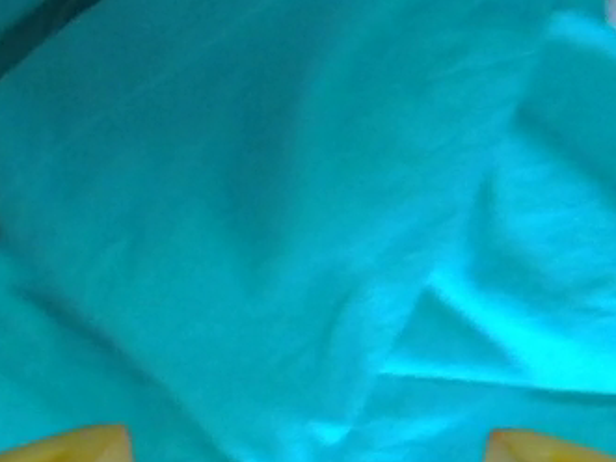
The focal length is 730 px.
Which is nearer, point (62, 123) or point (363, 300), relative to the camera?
point (62, 123)

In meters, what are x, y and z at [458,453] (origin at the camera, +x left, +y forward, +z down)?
(-0.045, 0.218, 0.066)

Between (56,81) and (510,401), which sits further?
(510,401)

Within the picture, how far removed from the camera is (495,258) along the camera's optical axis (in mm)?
197

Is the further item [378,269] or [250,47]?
[378,269]

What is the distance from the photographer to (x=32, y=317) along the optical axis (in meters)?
0.15

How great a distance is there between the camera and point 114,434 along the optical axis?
8.7 centimetres

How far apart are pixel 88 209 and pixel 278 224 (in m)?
0.04

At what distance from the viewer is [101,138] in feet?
0.47

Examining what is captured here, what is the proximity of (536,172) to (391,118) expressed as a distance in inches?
2.15

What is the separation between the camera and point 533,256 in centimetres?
20.0

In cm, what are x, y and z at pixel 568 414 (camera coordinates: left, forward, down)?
(-8.3, 23.5, 5.8)

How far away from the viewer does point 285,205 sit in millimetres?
157

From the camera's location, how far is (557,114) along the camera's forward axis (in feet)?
0.68

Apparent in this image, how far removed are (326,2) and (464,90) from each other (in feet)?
0.13

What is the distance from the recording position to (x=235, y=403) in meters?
0.16

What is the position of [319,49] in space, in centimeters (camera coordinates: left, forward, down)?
(-0.2, 15.4, -3.9)

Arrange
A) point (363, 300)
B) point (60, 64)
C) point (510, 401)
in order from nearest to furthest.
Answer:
1. point (60, 64)
2. point (363, 300)
3. point (510, 401)

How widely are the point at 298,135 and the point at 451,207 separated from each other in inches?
1.78

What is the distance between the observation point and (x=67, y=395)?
0.15 meters

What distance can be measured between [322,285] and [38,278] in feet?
0.20

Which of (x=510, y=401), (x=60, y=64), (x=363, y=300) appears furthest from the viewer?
(x=510, y=401)
